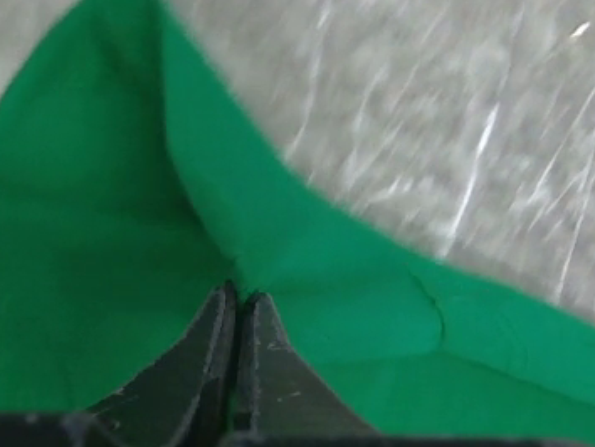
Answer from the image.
depth order point <426, 108> vs point <155, 294> - farther: Point <426, 108>.
point <484, 268> compared to point <362, 118>, nearer: Point <362, 118>.
point <511, 52> observed depth: 15.8 in.
depth at point <521, 347>: 16.1 in.
line length point <521, 347> to point <426, 108>: 6.3 in.
estimated depth of point <140, 294>: 11.7 in.
3D distance between point <484, 268> and point <511, 52>: 5.2 in.
